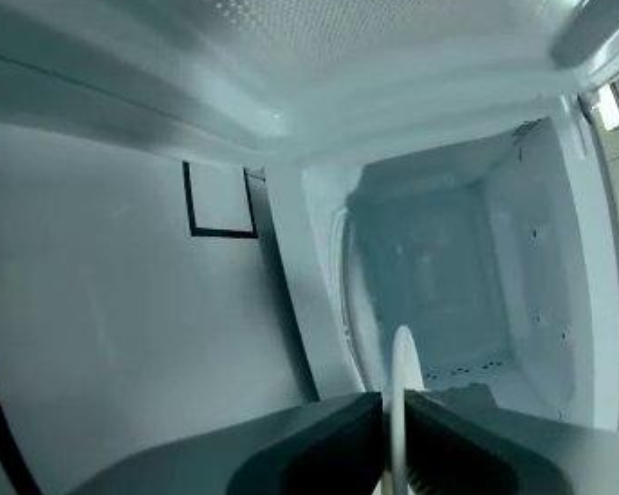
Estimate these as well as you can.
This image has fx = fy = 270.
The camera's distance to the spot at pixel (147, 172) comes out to 14 cm.
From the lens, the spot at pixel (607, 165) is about 11 cm away.
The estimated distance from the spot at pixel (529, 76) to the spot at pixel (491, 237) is 29 cm.
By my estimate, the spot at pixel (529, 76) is 10 cm from the camera.
